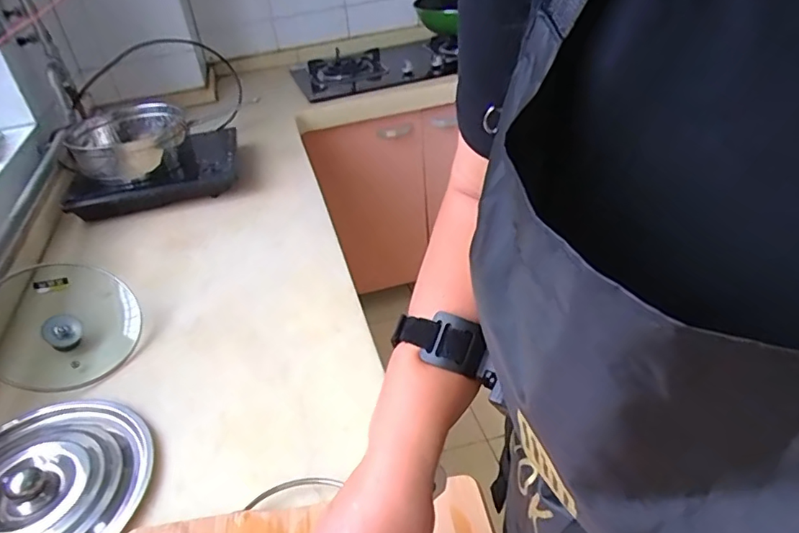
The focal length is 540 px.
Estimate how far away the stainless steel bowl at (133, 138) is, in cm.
117.3
